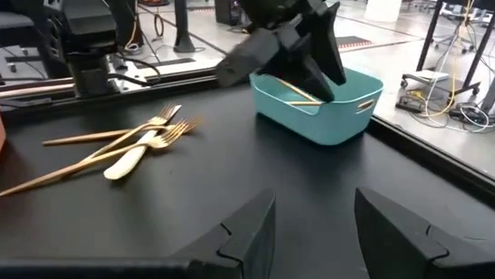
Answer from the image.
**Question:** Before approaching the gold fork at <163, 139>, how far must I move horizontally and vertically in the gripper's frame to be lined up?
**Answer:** left by 18.8 centimeters; down by 7.7 centimeters

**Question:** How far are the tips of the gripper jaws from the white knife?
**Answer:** 33.5 centimeters

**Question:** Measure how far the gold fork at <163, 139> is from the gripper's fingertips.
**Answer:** 36.1 centimeters

